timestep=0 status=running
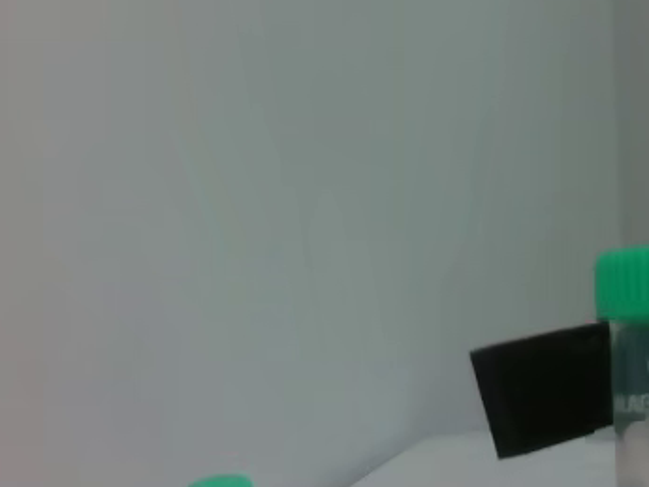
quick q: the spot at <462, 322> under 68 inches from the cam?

Yep.

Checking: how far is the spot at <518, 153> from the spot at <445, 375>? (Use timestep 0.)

That's roughly 9.0 inches.

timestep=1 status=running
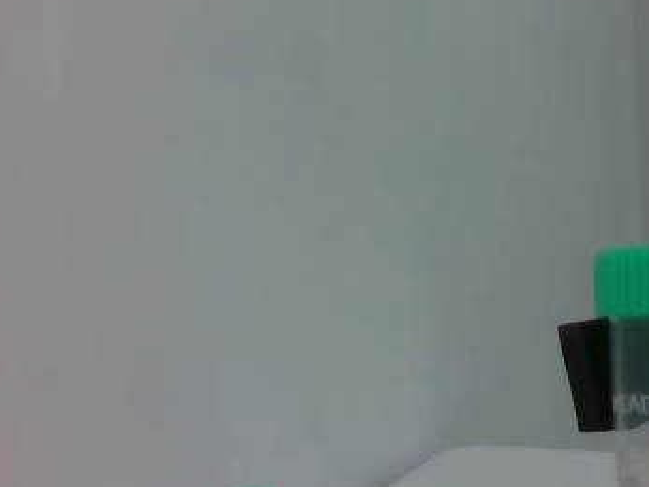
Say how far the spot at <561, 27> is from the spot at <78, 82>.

Best guess: 23.7 inches.

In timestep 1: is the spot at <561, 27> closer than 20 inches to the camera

Nope.

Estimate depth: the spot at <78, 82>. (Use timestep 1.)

Roughly 20.7 inches.

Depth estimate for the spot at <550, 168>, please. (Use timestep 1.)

38.8 inches from the camera.

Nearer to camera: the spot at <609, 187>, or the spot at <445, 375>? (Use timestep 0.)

Closer: the spot at <445, 375>

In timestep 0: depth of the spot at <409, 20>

I'd say 31.9 inches.

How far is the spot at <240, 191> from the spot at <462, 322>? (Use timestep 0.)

Close to 11.4 inches.

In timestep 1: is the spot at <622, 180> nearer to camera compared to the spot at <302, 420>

Nope.

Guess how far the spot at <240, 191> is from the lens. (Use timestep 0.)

Somewhere near 25.1 inches.

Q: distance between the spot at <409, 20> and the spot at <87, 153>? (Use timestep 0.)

13.3 inches

